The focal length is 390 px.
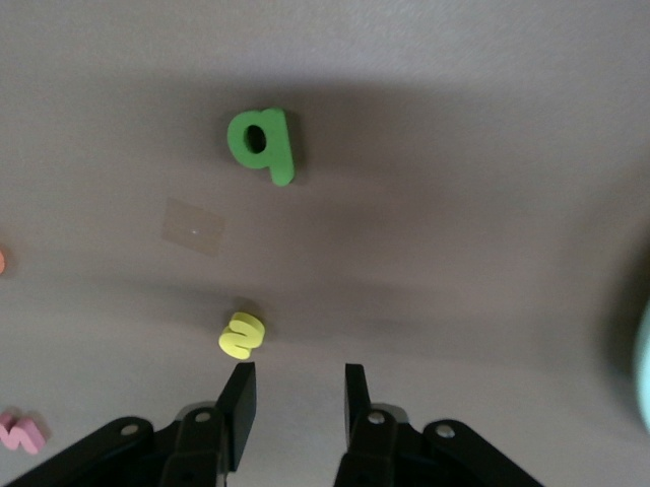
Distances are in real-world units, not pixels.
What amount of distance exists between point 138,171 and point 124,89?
3.6 cm

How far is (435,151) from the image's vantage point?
6.60 inches

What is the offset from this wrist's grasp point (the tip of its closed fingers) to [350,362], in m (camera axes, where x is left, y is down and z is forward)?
(-0.024, 0.006, 0.054)

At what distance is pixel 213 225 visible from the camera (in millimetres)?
191

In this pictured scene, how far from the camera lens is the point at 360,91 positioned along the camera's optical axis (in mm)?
161

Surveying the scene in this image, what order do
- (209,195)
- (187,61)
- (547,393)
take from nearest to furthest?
(187,61)
(209,195)
(547,393)

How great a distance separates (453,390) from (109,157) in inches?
8.44

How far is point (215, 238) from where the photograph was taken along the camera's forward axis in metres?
0.194

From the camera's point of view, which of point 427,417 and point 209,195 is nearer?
point 209,195

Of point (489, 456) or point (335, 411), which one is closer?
point (489, 456)

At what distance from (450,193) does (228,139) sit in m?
0.099

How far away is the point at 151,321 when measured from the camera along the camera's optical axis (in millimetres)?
219

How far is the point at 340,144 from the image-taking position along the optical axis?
0.170m

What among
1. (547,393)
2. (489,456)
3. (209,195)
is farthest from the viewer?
(547,393)

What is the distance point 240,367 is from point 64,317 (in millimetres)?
138

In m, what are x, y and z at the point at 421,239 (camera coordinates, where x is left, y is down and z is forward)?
(-0.044, -0.002, 0.185)

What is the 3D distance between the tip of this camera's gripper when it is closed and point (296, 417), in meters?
0.088

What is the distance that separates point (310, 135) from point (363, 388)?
0.105 meters

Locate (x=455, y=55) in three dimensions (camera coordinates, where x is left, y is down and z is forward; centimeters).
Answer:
(-5.0, -7.4, 15.2)

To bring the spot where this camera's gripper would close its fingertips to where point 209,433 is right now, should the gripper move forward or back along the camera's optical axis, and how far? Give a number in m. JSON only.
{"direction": "back", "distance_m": 0.054}

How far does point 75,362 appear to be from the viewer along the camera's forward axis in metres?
0.237

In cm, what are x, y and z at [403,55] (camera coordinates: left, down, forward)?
(-3.0, -7.5, 15.4)

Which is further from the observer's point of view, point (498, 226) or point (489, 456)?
point (498, 226)

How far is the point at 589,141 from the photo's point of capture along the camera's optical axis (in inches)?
6.31

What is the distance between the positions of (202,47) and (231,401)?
0.449 feet

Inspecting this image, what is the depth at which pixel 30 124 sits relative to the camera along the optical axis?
17.9 cm

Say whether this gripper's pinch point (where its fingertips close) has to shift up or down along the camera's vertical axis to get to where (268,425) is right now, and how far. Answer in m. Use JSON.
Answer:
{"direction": "down", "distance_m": 0.053}
